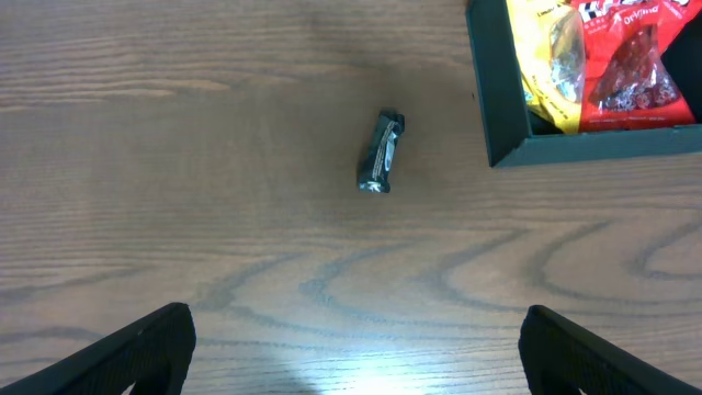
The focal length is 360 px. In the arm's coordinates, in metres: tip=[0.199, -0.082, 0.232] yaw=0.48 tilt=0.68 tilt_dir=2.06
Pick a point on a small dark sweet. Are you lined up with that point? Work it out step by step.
Small dark sweet: at (374, 173)
Going straight down, the gripper lands at: (353, 292)
Gap right in the image ≈ 0.018 m
Gap up in the image ≈ 0.108 m
Image right, in the arm's axes = (cos(yaw), sin(yaw)) = (cos(0.48), sin(0.48)) = (0.887, 0.462)
Image up, in the arm's axes = (-sin(yaw), cos(yaw)) = (-0.462, 0.887)
Move = gap right * image right + gap up * image up = 0.018 * (0.887, 0.462) + 0.108 * (-0.462, 0.887) = (-0.034, 0.104) m
New position = tip + move = (0.199, -0.082) + (-0.034, 0.104) = (0.165, 0.022) m
Distance to move = sqrt((-0.034)^2 + 0.104^2) = 0.109 m
Lined up (within 0.02 m)? 0.109 >= 0.02, so no
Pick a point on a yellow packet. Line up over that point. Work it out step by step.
Yellow packet: at (544, 20)
Going straight down, the gripper lands at: (353, 292)
Gap right in the image ≈ 0.165 m
Gap up in the image ≈ 0.237 m
Image right, in the arm's axes = (cos(yaw), sin(yaw)) = (cos(0.48), sin(0.48)) = (0.887, 0.462)
Image up, in the arm's axes = (-sin(yaw), cos(yaw)) = (-0.462, 0.887)
Move = gap right * image right + gap up * image up = 0.165 * (0.887, 0.462) + 0.237 * (-0.462, 0.887) = (0.037, 0.286) m
New position = tip + move = (0.199, -0.082) + (0.037, 0.286) = (0.236, 0.204) m
Distance to move = sqrt(0.037^2 + 0.286^2) = 0.288 m
Lined up already (within 0.02 m)? 0.288 >= 0.02, so no
